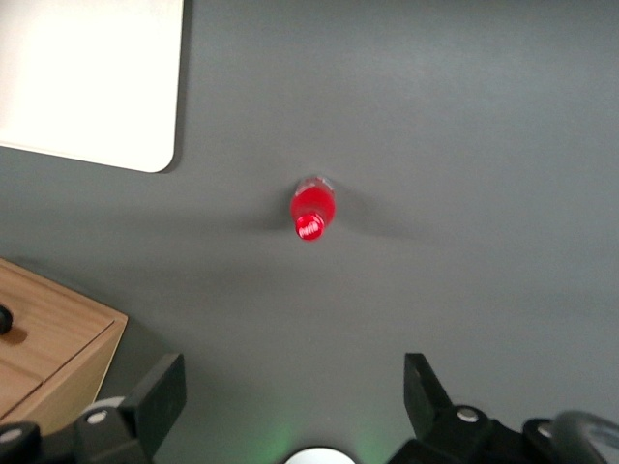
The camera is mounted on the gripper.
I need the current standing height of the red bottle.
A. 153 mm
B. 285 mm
A
